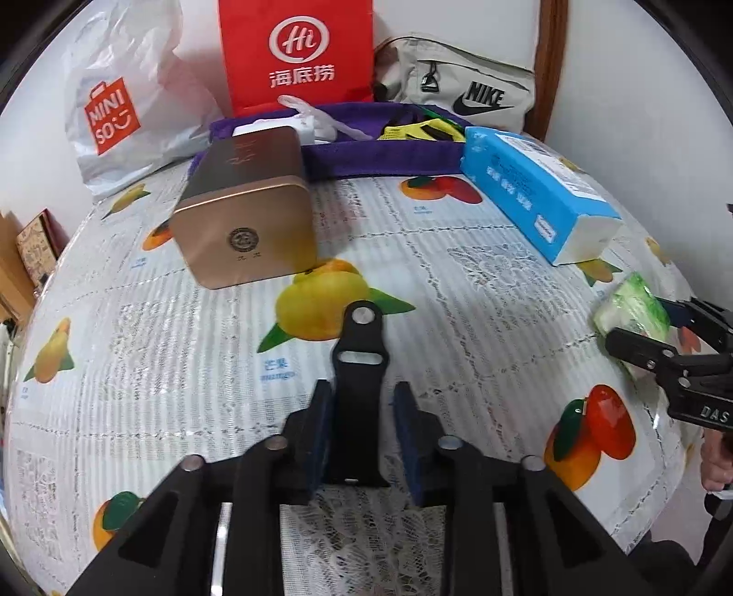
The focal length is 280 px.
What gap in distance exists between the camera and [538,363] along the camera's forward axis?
0.454 ft

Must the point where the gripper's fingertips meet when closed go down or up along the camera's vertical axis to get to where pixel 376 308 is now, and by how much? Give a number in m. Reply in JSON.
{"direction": "up", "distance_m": 0.041}

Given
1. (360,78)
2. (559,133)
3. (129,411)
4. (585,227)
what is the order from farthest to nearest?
(559,133) → (360,78) → (585,227) → (129,411)

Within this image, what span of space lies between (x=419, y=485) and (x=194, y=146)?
1.502 feet

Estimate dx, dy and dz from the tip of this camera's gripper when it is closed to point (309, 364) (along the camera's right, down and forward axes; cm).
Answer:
(-2.6, -1.2, 0.6)

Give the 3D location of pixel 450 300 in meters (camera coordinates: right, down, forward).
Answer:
(0.053, -0.011, 0.163)

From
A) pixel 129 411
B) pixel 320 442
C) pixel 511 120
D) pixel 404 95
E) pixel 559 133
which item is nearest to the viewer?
pixel 320 442

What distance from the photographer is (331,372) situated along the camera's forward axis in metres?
0.134

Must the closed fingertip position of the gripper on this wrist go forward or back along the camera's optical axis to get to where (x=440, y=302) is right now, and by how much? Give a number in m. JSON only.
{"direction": "forward", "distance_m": 0.032}

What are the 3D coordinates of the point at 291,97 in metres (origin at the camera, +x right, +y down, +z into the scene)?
(-0.081, -0.250, 0.239)

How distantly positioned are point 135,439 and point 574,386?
25.0 centimetres

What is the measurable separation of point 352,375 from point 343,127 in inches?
12.59

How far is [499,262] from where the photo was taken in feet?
0.612

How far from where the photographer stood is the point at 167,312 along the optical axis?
0.501 feet

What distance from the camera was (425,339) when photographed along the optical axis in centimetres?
14.7

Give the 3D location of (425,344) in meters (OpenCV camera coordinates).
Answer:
(0.033, 0.013, 0.146)

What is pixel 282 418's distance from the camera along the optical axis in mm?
120

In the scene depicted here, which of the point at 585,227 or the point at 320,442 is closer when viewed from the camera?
the point at 320,442

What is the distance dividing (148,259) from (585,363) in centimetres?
33.6

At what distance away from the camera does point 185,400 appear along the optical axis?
0.120 m

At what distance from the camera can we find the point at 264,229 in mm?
143

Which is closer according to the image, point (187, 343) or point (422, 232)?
point (187, 343)

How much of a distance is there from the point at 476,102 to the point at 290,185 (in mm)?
464

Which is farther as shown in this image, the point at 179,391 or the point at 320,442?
the point at 179,391

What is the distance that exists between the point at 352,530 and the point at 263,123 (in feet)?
1.040

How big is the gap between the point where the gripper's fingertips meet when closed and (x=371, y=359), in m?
0.017

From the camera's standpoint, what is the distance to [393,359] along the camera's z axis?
14.0 centimetres
